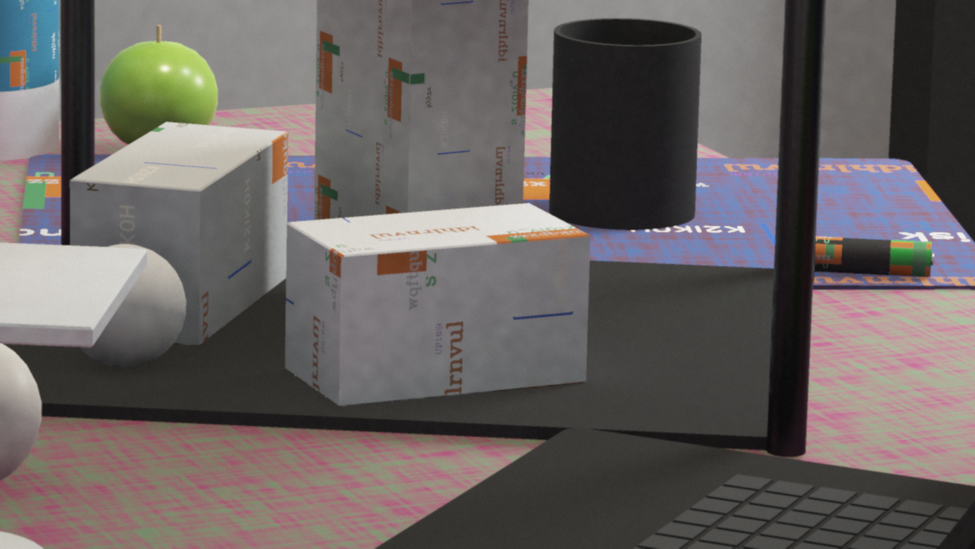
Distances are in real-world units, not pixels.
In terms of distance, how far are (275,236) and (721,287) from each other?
22.7cm

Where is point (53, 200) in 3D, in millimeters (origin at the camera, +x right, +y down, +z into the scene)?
(-237, -41, 2280)

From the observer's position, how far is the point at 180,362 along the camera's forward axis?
1.941 metres

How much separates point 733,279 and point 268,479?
0.401 m

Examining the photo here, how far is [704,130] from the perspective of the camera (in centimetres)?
506.1

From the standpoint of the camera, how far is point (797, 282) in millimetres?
1817

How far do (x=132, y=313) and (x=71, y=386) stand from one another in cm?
4.4

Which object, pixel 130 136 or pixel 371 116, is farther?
pixel 130 136

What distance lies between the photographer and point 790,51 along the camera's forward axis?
1.794m

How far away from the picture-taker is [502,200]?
200.9cm

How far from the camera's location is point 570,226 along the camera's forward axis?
191.9cm

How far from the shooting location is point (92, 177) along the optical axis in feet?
6.463

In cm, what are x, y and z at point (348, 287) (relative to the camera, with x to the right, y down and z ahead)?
(-6.2, 0.6, 186.1)

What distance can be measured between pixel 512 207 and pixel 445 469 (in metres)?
0.185

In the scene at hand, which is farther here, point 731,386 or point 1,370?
point 731,386

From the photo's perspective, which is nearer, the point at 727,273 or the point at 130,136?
the point at 727,273

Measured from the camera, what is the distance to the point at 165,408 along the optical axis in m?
1.866
